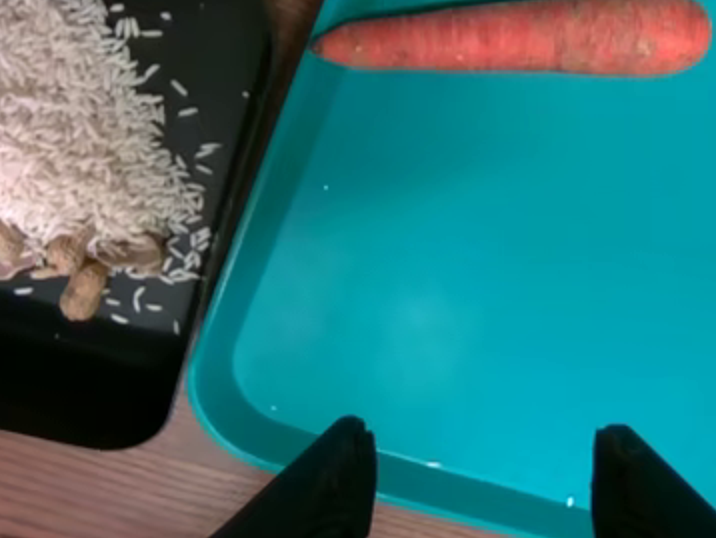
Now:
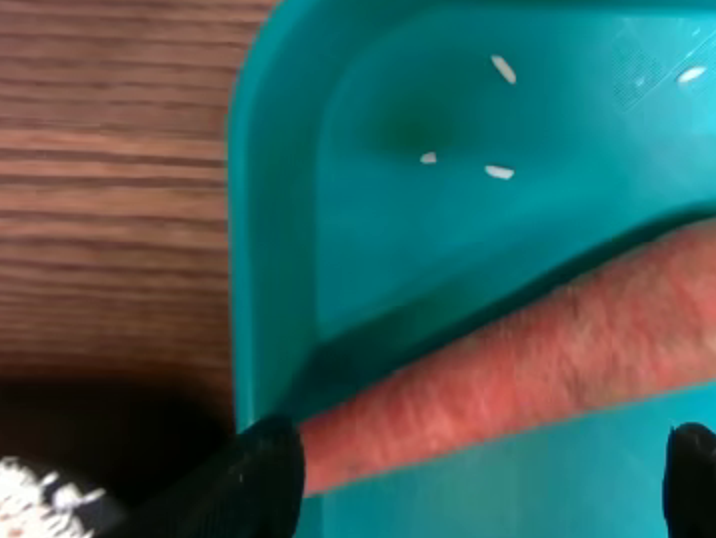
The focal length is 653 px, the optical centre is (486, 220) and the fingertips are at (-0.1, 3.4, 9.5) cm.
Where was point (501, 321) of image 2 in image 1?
out of view
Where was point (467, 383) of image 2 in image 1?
[497, 24]
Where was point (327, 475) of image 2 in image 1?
[384, 53]
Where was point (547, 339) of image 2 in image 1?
[554, 15]
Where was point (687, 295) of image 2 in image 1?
[639, 16]
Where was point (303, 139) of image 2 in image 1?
out of view
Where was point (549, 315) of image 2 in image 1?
[557, 3]
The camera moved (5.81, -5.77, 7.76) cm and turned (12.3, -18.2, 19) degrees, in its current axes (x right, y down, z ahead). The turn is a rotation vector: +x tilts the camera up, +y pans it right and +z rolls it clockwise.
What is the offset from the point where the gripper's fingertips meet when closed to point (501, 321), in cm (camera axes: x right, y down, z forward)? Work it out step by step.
Same point in image 1: out of view, so can't triangulate
Depth ~ 12.8 cm
Right of the camera = (x - centre x) * depth / focal length = (501 - 486) * 12.8 / 653 = 0.3 cm
Down from the camera = (y - centre y) * depth / focal length = (321 - 220) * 12.8 / 653 = 2.0 cm
From the fingertips = (right, down, depth) - fingertips = (0.3, 2.0, 12.8) - (-0.1, 3.4, 9.5) = (0.4, -1.4, 3.3) cm
Is that point where the fingertips would close? no
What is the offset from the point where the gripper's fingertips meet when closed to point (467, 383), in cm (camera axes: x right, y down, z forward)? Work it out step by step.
Same point in image 1: (497, 24)
Lens distortion: small
Corrected for the turn = (497, 24) rotated by (-12.3, 18.2, -19) degrees = (661, 136)
Disparity in y = 136 - 383 = -247 px
Pixels from centre = 136 - 220 = -84 px
Depth = (focal length * move down - pixels from centre * move ahead) / disparity = (653 * (-5.77) - (-84) * 7.76) / (-247) = (-3767.81 - (-651.84)) / (-247) = -3115.97 / (-247) = 12.6 cm
Right of the camera = (x - centre x) * depth / focal length = (467 - 486) * 12.6 / 653 = -0.4 cm
Down from the camera = (y - centre y) * depth / focal length = (383 - 220) * 12.6 / 653 = 3.1 cm
From the fingertips = (right, down, depth) - fingertips = (-0.4, 3.1, 12.6) - (-0.1, 3.4, 9.5) = (-0.3, -0.3, 3.1) cm
Is that point where the fingertips would close? no
